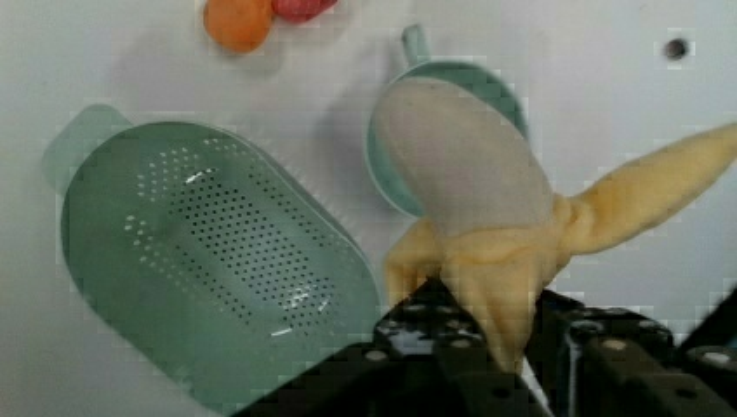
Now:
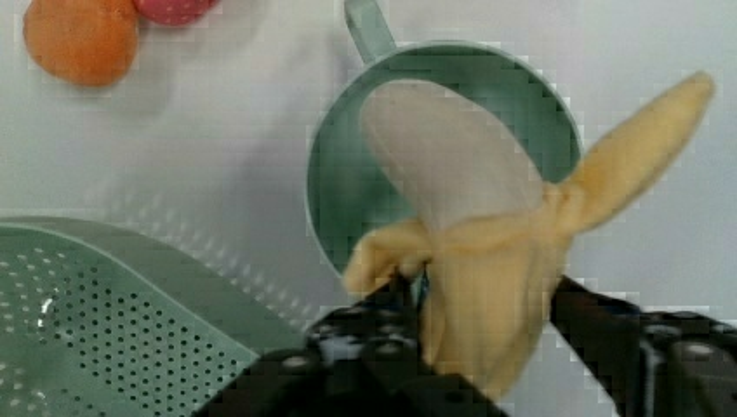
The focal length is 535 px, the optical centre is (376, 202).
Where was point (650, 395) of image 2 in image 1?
on the gripper
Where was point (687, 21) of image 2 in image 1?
[565, 148]
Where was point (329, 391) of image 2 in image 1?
on the gripper
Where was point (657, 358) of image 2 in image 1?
on the gripper
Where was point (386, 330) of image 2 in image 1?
on the gripper
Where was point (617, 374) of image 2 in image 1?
on the gripper
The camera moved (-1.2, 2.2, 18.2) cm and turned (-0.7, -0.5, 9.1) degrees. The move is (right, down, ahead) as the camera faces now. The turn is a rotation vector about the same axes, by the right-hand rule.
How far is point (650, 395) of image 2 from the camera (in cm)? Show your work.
Same point in image 1: it moves with the camera, so can't triangulate
Estimated depth ≈ 11.6 cm
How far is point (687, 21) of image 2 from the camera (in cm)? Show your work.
Same point in image 1: (565, 148)
Lens distortion: small
Without the rotation = (565, 148) rotated by (0.7, 0.5, -9.1) degrees = (559, 112)
Shift in x = 559 - 687 = -128 px
Pixels from centre = 559 - 376 = 183 px
Depth = (focal length * move right - pixels from centre * move ahead) / shift = (535 * (-1.2) - 183 * 18.2) / (-128) = (-642 - 3330.6) / (-128) = -3972.6 / (-128) = 31.0 cm
